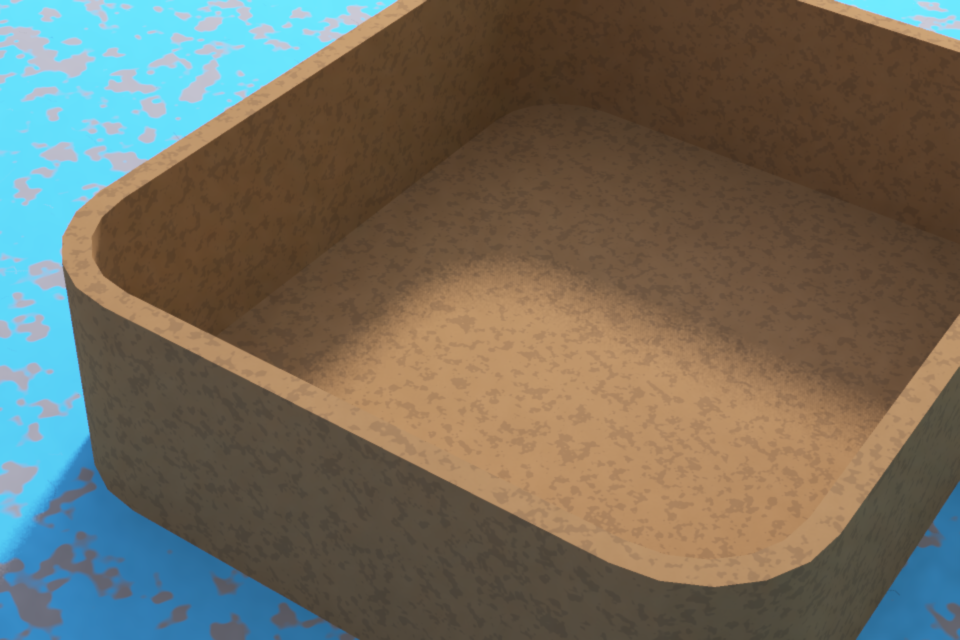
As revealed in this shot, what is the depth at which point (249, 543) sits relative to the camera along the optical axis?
0.411 m

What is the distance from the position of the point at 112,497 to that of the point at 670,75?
0.805 feet

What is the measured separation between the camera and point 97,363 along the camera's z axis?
1.346 ft

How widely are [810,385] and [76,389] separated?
0.211 meters

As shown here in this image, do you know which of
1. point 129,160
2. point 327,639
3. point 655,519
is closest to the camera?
point 327,639

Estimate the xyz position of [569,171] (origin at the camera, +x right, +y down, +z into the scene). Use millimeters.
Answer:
(30, -51, 562)

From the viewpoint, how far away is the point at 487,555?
0.357 m

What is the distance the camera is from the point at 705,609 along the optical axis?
0.334 meters

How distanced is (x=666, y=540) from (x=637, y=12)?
20.9 centimetres

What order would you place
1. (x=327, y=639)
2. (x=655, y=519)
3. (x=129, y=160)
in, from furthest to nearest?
(x=129, y=160) > (x=655, y=519) > (x=327, y=639)

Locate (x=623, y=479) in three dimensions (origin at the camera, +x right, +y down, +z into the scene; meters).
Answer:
(0.039, 0.043, 0.447)

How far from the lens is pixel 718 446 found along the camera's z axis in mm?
458

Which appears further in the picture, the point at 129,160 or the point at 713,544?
the point at 129,160

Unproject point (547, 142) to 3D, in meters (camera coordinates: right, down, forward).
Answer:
(0.024, -0.062, 0.576)

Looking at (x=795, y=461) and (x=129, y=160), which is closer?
(x=795, y=461)

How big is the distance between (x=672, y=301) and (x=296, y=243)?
117 millimetres

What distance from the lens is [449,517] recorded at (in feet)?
1.173

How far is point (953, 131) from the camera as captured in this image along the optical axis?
516 mm

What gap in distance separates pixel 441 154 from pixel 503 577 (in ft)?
0.767

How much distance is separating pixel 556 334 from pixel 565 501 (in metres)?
0.070

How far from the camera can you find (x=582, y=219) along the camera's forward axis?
541 mm

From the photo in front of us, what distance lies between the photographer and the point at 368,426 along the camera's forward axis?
0.364 m
